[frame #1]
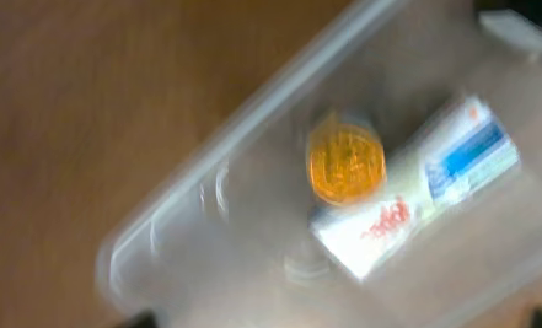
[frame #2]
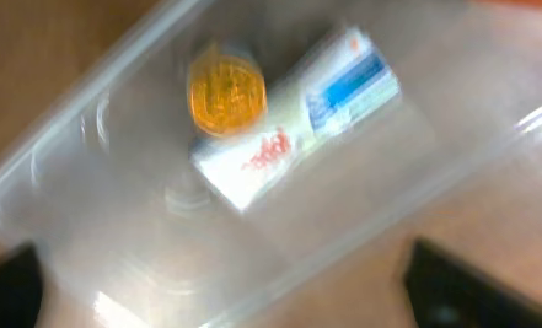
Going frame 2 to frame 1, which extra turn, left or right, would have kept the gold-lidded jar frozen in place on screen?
right

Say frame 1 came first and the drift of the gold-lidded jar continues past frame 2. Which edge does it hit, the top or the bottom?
the top

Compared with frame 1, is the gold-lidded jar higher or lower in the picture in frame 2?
higher

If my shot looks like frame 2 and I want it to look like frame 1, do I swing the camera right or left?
left

